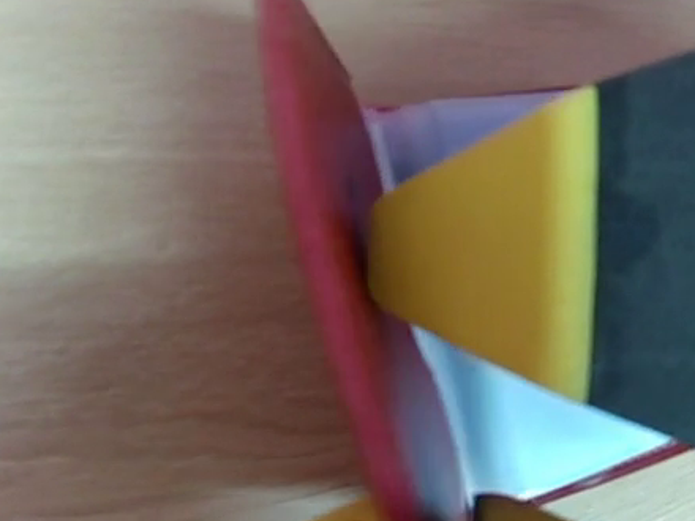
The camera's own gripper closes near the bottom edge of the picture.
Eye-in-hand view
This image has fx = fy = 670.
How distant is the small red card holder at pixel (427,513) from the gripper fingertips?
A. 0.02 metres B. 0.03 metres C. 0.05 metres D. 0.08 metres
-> A
